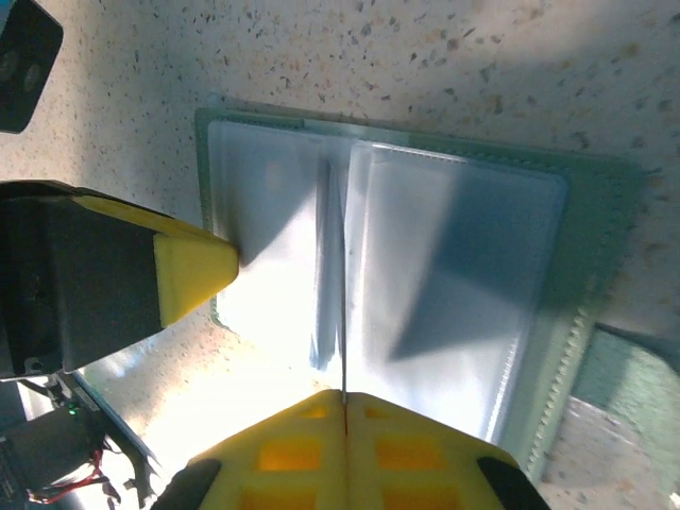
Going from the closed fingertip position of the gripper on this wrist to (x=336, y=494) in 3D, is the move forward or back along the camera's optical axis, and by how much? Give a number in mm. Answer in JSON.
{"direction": "back", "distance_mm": 39}

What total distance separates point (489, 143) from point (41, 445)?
448mm

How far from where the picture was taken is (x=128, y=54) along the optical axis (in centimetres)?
21.2

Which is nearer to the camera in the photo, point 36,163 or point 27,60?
point 27,60

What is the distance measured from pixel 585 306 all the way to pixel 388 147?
68 mm

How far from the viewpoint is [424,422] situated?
74mm

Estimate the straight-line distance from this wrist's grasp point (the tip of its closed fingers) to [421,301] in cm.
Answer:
4.7

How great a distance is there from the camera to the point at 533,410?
114 mm

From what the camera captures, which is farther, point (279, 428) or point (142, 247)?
point (142, 247)

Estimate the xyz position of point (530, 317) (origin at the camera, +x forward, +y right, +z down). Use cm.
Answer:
(10.9, 5.0, 1.5)

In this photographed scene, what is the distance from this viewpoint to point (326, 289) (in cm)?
15.2

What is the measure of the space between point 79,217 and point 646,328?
0.539 feet

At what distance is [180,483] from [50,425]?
43.0 centimetres

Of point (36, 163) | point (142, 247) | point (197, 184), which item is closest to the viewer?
point (142, 247)

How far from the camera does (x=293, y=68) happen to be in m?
0.146

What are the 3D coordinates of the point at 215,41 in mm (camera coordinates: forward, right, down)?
(168, -51, -89)

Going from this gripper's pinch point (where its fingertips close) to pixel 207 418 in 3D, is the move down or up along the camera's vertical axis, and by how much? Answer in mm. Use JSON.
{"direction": "down", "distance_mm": 65}

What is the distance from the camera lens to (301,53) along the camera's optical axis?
0.467ft

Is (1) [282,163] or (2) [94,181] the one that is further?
(2) [94,181]

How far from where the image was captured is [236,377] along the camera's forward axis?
0.225m

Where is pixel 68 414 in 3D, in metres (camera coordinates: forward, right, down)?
(0.399, -0.265, 0.151)

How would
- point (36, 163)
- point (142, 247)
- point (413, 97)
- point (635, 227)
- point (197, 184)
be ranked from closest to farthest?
point (635, 227) < point (413, 97) < point (142, 247) < point (197, 184) < point (36, 163)

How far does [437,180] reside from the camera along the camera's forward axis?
115 millimetres

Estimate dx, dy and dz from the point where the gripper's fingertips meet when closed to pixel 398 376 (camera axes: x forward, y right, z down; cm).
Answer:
(4.9, 1.8, 0.5)

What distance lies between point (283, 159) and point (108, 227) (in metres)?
0.062

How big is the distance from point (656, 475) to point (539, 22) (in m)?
0.117

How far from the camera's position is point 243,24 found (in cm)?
15.6
